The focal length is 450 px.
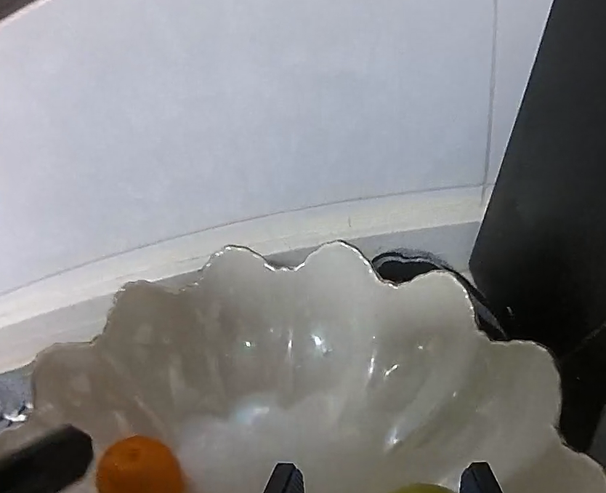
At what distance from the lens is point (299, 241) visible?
297mm

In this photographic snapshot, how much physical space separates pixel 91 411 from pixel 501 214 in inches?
9.81

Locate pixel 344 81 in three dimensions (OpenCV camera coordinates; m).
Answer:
(0.021, -0.098, 0.252)

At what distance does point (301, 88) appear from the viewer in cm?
25.3

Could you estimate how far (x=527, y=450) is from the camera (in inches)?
5.89

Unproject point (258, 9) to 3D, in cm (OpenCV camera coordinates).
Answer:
(-2.9, -13.2, 22.3)

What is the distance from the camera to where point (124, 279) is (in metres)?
0.303

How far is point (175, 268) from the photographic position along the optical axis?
0.301 meters

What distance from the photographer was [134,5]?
0.695 feet

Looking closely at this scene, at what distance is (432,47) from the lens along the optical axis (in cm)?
24.0

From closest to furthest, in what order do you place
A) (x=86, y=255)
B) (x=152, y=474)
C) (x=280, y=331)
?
(x=152, y=474), (x=280, y=331), (x=86, y=255)

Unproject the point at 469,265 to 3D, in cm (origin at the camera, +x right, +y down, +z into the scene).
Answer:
(11.4, 1.0, 29.3)

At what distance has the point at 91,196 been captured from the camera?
278 mm

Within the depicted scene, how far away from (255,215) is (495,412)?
19.6cm

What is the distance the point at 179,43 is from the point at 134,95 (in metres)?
0.040

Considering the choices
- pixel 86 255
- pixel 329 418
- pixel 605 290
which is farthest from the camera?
pixel 86 255

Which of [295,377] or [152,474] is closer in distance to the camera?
[152,474]

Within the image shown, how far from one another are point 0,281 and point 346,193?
0.913 ft

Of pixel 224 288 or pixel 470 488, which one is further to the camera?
pixel 224 288

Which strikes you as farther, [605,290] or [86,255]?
[86,255]

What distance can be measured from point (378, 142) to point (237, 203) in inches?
3.84

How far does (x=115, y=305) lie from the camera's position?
0.242 meters

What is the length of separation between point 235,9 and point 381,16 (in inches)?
3.11
